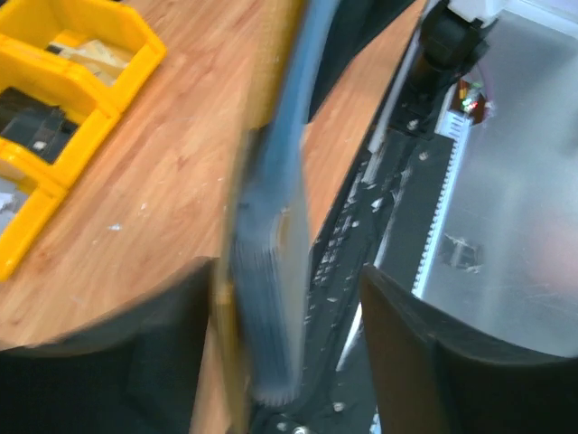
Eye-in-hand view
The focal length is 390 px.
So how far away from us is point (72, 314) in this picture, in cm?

about 42.7 cm

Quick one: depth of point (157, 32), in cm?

about 59.4 cm

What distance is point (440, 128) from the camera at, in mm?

about 581 mm

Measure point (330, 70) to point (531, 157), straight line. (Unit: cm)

about 59.0 cm

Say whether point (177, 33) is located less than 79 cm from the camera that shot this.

yes

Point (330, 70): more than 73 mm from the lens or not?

yes

